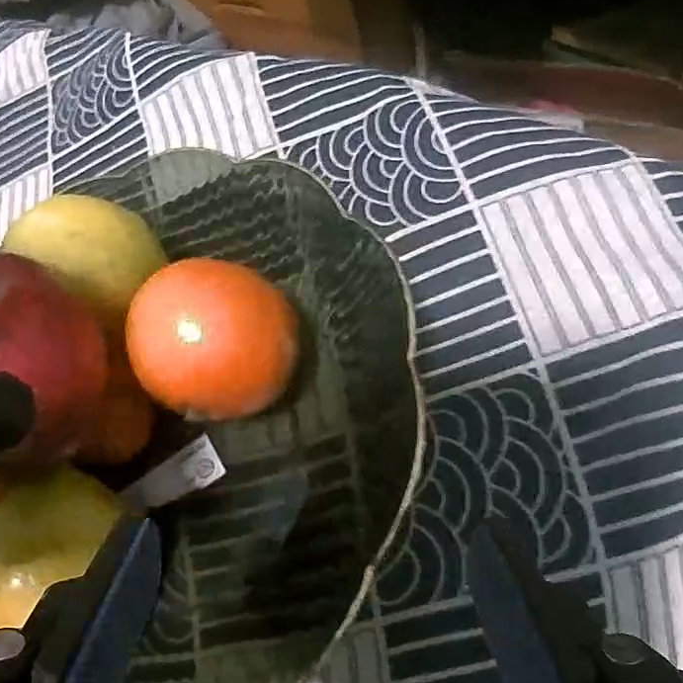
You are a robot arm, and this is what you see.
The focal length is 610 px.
How wide do my fingers need to spread to hold the small orange at (213, 335)? I need it in millimetres. No need to be exact. Digits only.
Answer: 60
So how far away from us is the small orange at (213, 335) in this picture? I need it in millimetres. No need to be exact. Digits only.
Answer: 197
